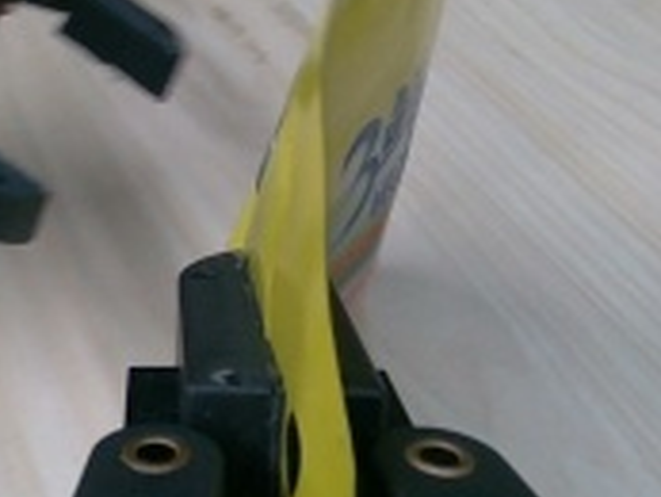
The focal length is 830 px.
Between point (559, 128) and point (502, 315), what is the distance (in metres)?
0.085

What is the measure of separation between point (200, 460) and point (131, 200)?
0.271m

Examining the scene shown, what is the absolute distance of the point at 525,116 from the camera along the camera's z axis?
33.4cm

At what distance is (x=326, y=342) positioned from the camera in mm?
79

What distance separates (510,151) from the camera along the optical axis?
1.068ft

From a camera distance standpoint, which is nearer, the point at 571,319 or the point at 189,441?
the point at 189,441

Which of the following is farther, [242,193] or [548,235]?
[242,193]

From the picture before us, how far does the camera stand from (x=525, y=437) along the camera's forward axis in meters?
0.260

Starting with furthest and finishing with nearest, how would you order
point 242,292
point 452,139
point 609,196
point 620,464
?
point 452,139, point 609,196, point 620,464, point 242,292

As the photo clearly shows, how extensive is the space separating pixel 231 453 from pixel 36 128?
1.041ft

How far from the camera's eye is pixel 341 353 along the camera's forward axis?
89 millimetres

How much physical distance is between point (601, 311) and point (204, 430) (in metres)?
0.226

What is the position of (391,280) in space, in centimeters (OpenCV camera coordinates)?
(1.9, 1.1, 29.7)

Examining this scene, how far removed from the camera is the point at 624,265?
0.292m

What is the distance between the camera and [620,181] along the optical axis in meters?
0.312

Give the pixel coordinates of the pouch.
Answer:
(368, 86)

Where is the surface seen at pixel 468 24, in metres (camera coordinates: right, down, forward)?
(0.055, -0.094, 0.368)

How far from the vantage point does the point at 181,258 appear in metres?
0.311
